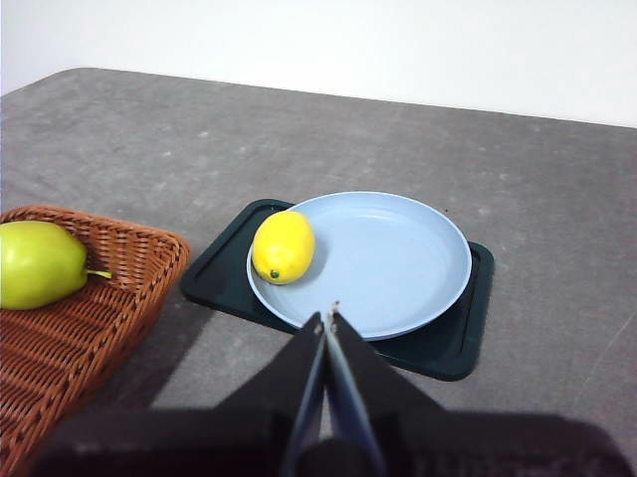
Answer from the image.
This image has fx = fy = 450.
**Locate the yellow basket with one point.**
I don't see a yellow basket.

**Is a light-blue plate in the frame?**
Yes.

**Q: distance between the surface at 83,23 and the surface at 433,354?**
36.0 in.

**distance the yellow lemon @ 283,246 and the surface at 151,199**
9.5 in.

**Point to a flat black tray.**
452,349

